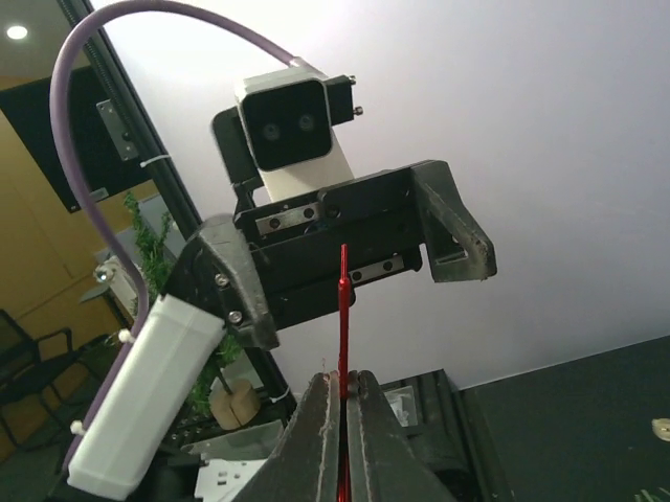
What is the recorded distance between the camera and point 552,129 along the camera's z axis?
0.57 m

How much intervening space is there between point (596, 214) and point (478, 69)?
0.910 feet

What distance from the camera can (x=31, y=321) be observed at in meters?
3.10

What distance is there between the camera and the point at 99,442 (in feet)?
1.01

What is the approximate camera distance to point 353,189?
0.22 meters

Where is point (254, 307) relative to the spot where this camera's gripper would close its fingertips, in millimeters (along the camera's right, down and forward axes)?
(-32, -12, 61)

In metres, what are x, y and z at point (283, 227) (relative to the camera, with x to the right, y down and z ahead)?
(-0.027, -0.014, 0.231)

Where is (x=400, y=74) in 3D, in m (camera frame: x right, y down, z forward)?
(0.097, -0.247, 0.567)

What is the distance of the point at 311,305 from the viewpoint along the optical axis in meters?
0.23

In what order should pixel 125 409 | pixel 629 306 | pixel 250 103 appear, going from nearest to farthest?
1. pixel 250 103
2. pixel 125 409
3. pixel 629 306

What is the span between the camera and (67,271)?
330.3 centimetres

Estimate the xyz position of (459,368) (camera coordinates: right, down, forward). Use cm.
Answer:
(22.6, 20.5, 71.9)

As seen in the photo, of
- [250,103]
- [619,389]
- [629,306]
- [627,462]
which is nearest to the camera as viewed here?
[250,103]

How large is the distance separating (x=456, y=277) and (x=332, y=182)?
9.2cm

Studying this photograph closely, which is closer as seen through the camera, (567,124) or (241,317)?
(241,317)

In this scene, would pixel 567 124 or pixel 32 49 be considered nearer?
pixel 567 124

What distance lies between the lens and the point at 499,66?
0.55 metres

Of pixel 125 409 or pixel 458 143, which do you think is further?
pixel 458 143

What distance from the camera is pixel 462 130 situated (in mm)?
584

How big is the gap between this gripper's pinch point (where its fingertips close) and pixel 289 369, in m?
0.70

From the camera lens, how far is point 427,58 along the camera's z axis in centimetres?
55.6

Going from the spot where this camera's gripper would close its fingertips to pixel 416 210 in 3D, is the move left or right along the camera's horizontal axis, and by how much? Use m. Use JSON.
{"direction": "right", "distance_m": 0.047}

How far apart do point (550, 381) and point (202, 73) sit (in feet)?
2.26

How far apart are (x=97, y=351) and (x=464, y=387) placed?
3.44 meters

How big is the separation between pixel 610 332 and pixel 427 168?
2.074 feet

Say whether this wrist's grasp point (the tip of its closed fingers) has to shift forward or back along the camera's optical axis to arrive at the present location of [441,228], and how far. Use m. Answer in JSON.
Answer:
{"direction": "forward", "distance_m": 0.115}

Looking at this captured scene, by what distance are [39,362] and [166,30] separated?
339.8 centimetres
